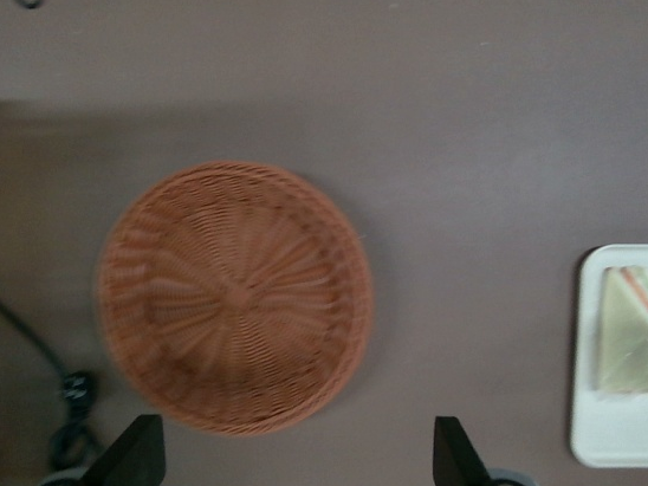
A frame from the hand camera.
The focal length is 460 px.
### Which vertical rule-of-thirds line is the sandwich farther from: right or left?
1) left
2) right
1) left

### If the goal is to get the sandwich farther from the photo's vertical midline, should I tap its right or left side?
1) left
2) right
1) left

